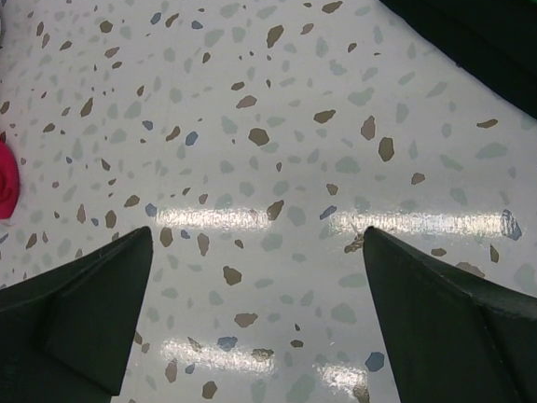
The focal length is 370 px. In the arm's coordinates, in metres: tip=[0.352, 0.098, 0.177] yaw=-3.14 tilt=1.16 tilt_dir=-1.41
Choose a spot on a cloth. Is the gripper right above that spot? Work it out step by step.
Cloth: at (496, 33)
Going straight down, the gripper lands at: (328, 263)
Gap right in the image: about 0.129 m
Gap up in the image: about 0.146 m
Image right, in the arm's axes = (cos(yaw), sin(yaw)) = (cos(-3.14), sin(-3.14)) = (-1.000, -0.002)
Image up, in the arm's axes = (-sin(yaw), cos(yaw)) = (0.002, -1.000)
Move = gap right * image right + gap up * image up = 0.129 * (-1.000, -0.002) + 0.146 * (0.002, -1.000) = (-0.129, -0.146) m
New position = tip + move = (0.352, 0.098) + (-0.129, -0.146) = (0.223, -0.048) m
Distance to move = sqrt((-0.129)^2 + (-0.146)^2) = 0.195 m
Lined up (within 0.02 m)? 0.195 >= 0.02, so no
